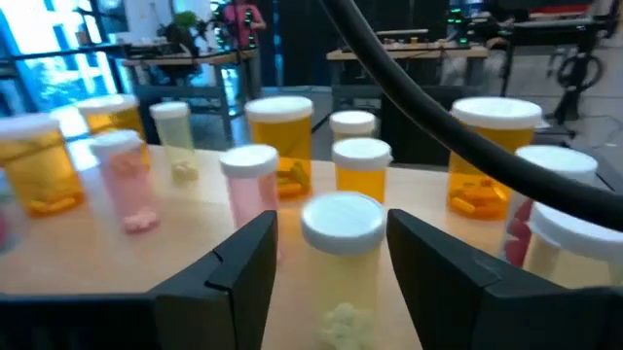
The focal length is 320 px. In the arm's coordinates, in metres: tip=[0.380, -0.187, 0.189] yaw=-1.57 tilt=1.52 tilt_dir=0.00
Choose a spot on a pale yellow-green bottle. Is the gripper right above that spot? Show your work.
Pale yellow-green bottle: at (340, 233)
Where the gripper would land: (339, 227)
Offset right in the image ≈ 0.000 m
Offset up in the image ≈ -0.009 m
Image right, in the arm's axes = (cos(yaw), sin(yaw)) = (cos(-1.57), sin(-1.57)) = (0.001, -1.000)
Image up, in the arm's axes = (-sin(yaw), cos(yaw)) = (1.000, 0.001)
Move = offset right * image right + offset up * image up = 0.000 * (0.001, -1.000) + (-0.009) * (1.000, 0.001) = (-0.009, 0.000) m
Target = tip + move = (0.380, -0.187) + (-0.009, 0.000) = (0.371, -0.187) m
Distance to move = sqrt((-0.009)^2 + 0.000^2) = 0.009 m
Lined up (within 0.02 m)? 0.009 < 0.02, so yes
